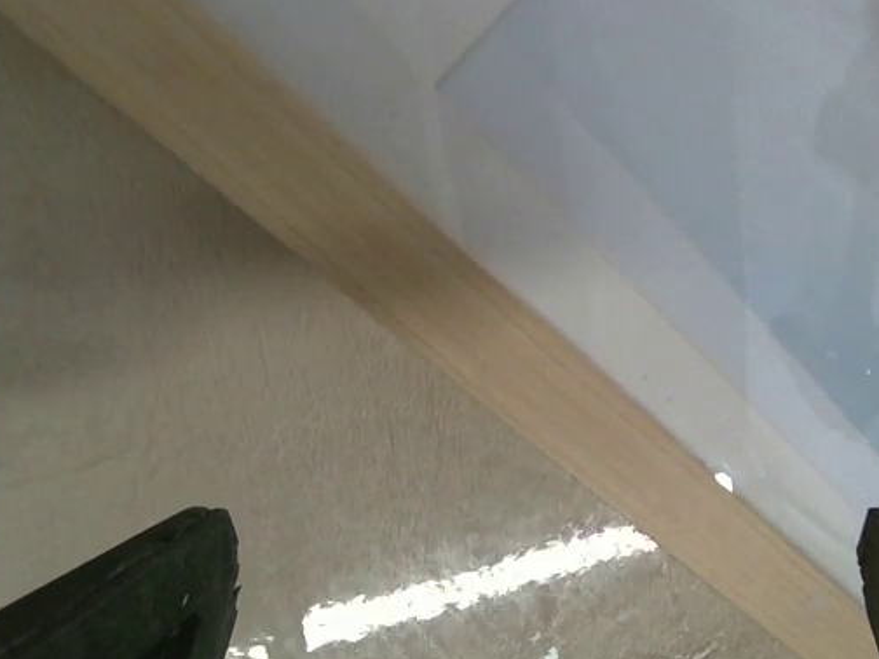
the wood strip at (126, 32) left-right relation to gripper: left
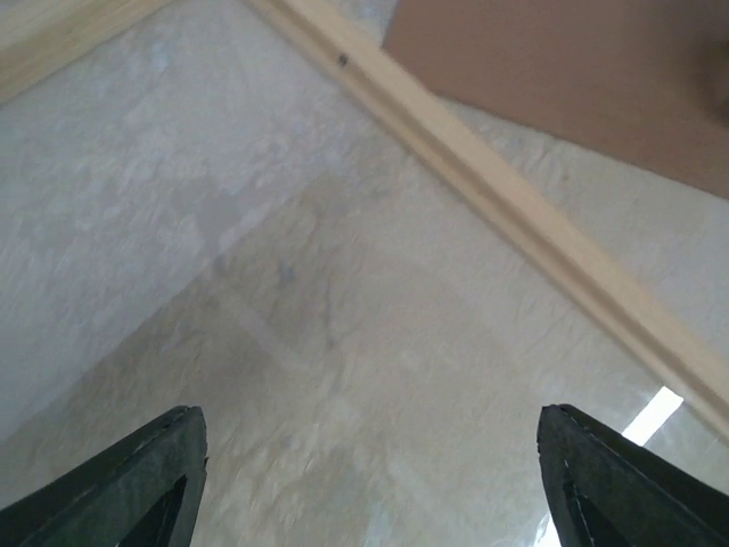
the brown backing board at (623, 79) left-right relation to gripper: right
